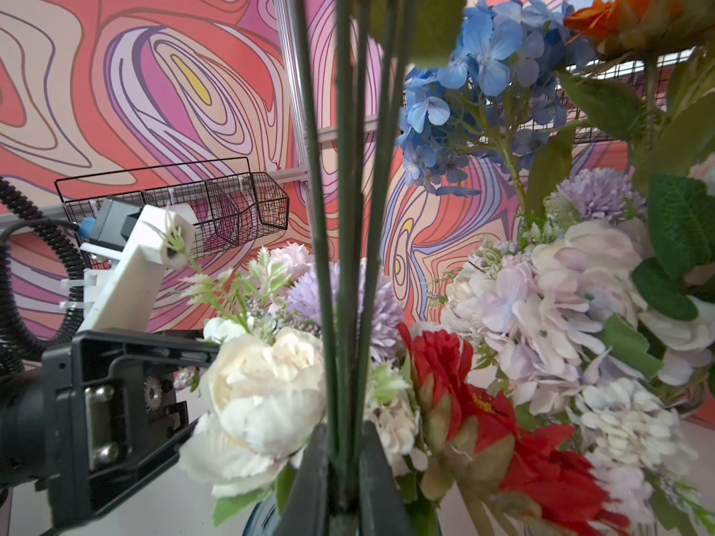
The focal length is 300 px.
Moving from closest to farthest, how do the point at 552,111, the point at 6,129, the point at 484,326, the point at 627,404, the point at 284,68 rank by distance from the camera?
the point at 627,404 → the point at 484,326 → the point at 552,111 → the point at 6,129 → the point at 284,68

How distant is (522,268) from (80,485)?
234mm

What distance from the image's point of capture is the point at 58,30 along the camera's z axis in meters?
0.471

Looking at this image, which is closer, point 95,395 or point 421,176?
point 95,395

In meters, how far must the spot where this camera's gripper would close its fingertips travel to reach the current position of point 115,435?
0.108

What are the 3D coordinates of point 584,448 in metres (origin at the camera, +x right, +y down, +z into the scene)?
(0.108, 0.081, 0.149)

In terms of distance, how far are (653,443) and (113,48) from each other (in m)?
0.823

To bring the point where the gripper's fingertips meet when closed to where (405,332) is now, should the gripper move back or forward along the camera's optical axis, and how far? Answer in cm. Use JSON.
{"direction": "forward", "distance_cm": 6.1}

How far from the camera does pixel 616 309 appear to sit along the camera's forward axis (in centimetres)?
16.6

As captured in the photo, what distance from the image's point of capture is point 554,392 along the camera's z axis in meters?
0.160

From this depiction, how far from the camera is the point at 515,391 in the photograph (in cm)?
17.2

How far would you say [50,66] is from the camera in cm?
46.9

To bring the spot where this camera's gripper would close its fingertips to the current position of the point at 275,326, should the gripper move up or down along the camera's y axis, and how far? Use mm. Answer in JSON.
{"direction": "up", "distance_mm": 22}

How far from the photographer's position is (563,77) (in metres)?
0.234

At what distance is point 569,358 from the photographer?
0.514 ft

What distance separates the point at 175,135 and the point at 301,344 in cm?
66.5

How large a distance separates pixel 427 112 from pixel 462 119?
3.4 cm

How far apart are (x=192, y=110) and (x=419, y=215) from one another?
0.543 meters

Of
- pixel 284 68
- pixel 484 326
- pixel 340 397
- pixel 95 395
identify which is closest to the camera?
pixel 340 397

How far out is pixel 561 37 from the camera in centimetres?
22.6

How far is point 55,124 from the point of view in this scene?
481 mm

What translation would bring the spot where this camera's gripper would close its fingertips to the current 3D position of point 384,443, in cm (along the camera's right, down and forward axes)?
(1.5, 1.1, 1.8)

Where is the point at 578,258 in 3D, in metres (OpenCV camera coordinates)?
(0.123, -0.005, 0.173)

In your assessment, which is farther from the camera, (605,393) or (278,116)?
(278,116)

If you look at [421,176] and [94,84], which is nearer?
[421,176]

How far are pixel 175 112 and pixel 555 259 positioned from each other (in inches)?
28.37

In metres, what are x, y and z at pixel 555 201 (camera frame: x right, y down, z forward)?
(0.152, -0.048, 0.239)
